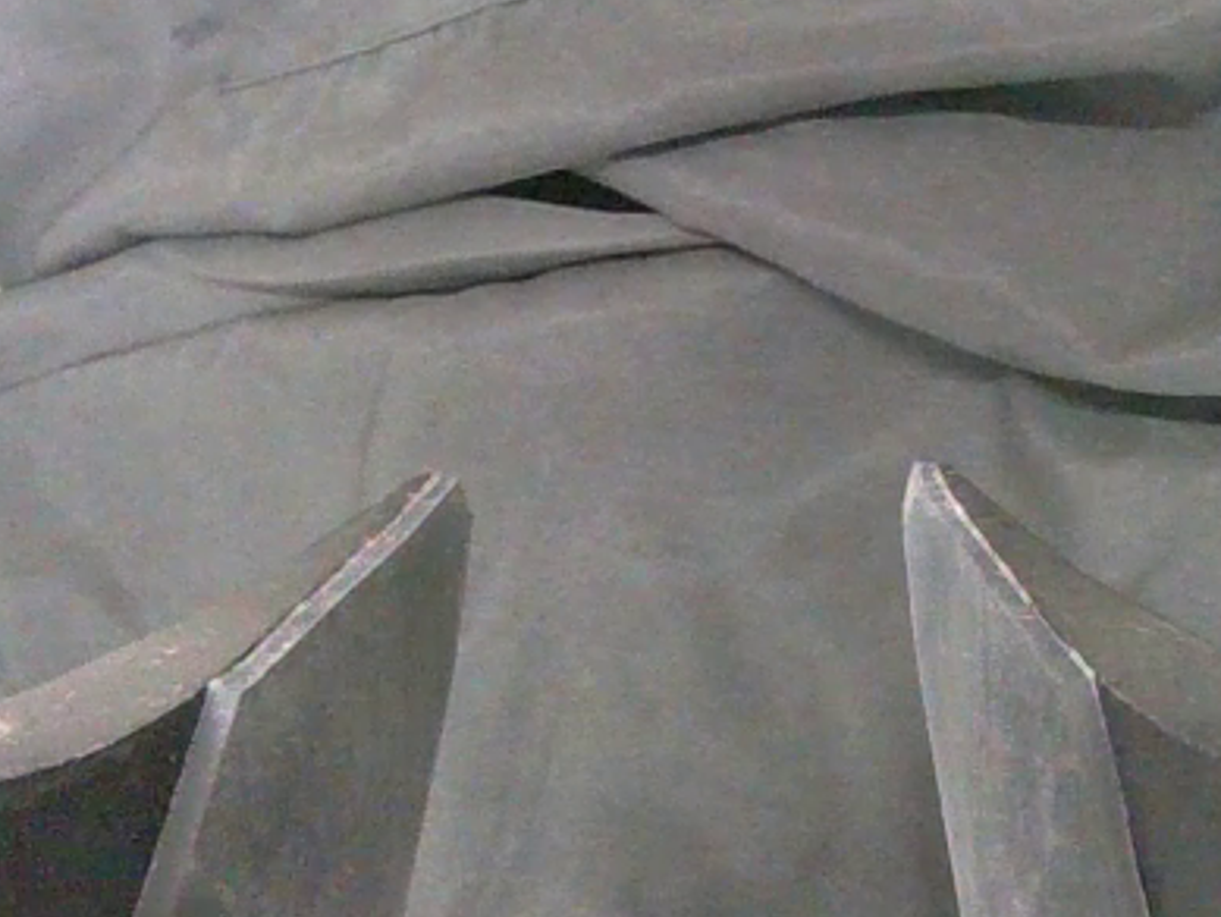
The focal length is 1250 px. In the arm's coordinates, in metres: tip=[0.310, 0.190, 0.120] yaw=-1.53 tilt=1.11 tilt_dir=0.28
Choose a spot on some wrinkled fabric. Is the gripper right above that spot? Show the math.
Wrinkled fabric: pixel (648, 58)
Going straight down, the gripper lands at: (878, 513)
Gap right in the image ≈ -0.034 m
Gap up in the image ≈ 0.081 m
Image right, in the arm's axes = (cos(yaw), sin(yaw)) = (cos(-1.53), sin(-1.53)) = (0.041, -0.999)
Image up, in the arm's axes = (-sin(yaw), cos(yaw)) = (0.999, 0.041)
Move = gap right * image right + gap up * image up = -0.034 * (0.041, -0.999) + 0.081 * (0.999, 0.041) = (0.080, 0.037) m
Goal = tip + move = (0.310, 0.190) + (0.080, 0.037) = (0.390, 0.227) m
Length of the move = sqrt(0.080^2 + 0.037^2) = 0.088 m
Lined up (within 0.02 m)? 0.088 >= 0.02, so no
